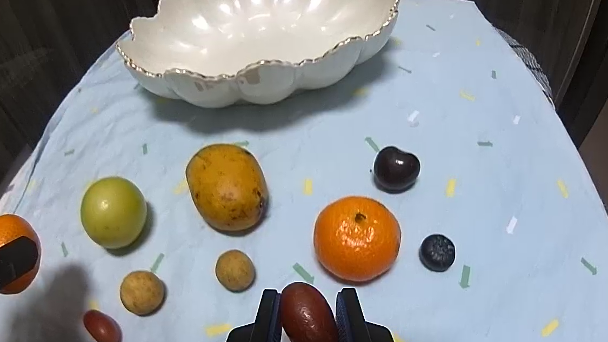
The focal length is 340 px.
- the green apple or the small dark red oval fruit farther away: green apple
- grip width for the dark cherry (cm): 2.9
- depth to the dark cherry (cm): 20.2
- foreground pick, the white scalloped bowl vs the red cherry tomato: red cherry tomato
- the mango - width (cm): 4.6
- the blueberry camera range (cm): 17.6
